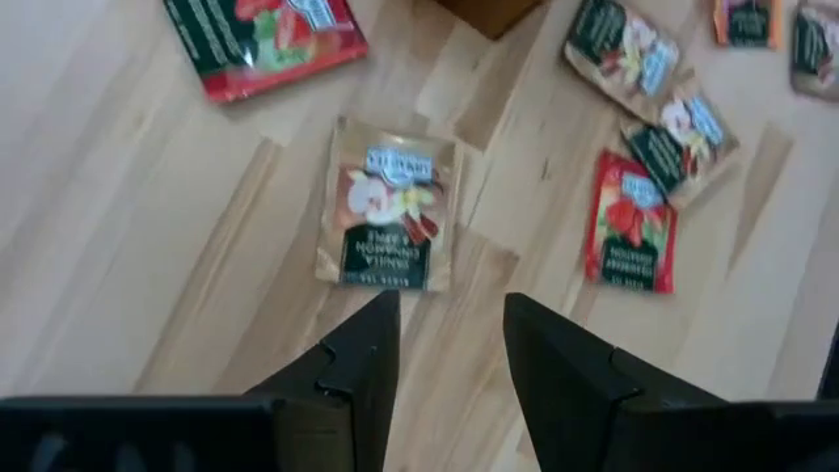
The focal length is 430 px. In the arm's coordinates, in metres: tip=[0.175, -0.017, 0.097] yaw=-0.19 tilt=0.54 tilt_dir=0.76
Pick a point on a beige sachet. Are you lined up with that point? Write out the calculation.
Beige sachet: pixel (390, 206)
Spot straight below the gripper: (374, 295)
Gap right in the image ≈ 0.007 m
Gap up in the image ≈ 0.043 m
Image right, in the arm's axes = (cos(yaw), sin(yaw)) = (cos(-0.19), sin(-0.19)) = (0.982, -0.189)
Image up, in the arm's axes = (-sin(yaw), cos(yaw)) = (0.189, 0.982)
Move = gap right · image right + gap up · image up = 0.007 · (0.982, -0.189) + 0.043 · (0.189, 0.982) = (0.015, 0.041) m
Target = tip + move = (0.175, -0.017) + (0.015, 0.041) = (0.190, 0.024) m
Distance to move = √(0.015² + 0.041²) = 0.044 m
Lined up (within 0.02 m)? 0.044 ≥ 0.02, so no
